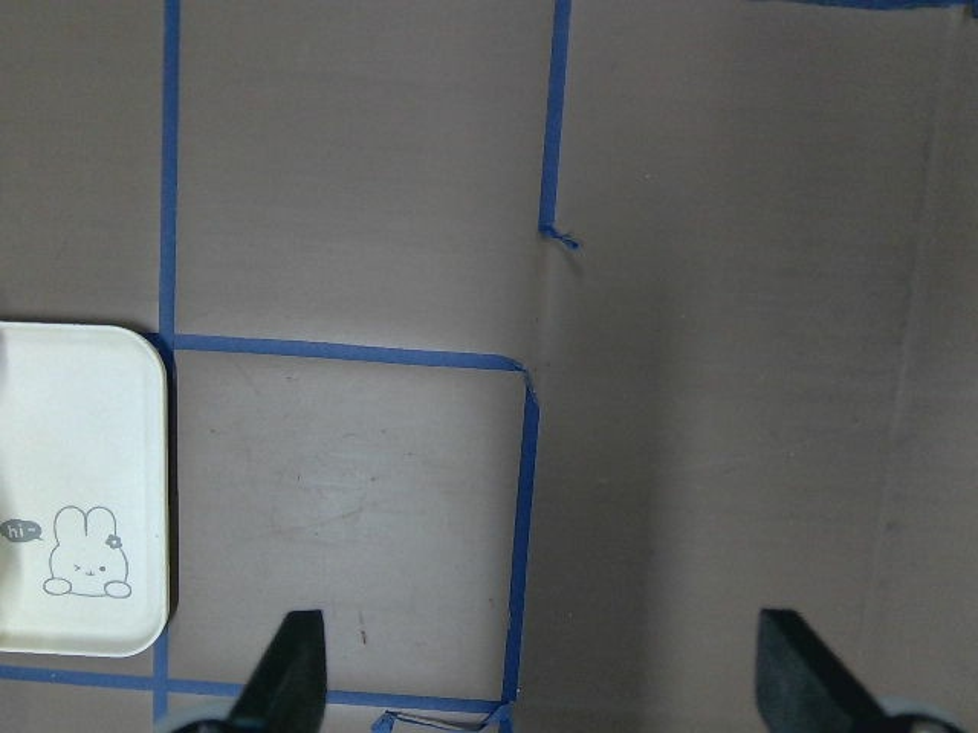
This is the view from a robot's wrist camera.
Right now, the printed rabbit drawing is 434 millimetres from the gripper tips.
